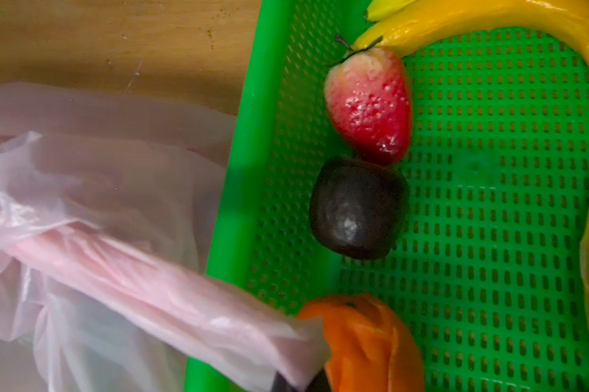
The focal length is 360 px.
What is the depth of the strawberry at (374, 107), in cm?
23.0
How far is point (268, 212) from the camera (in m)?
0.192
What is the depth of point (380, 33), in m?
0.257
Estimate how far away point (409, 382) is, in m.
0.166
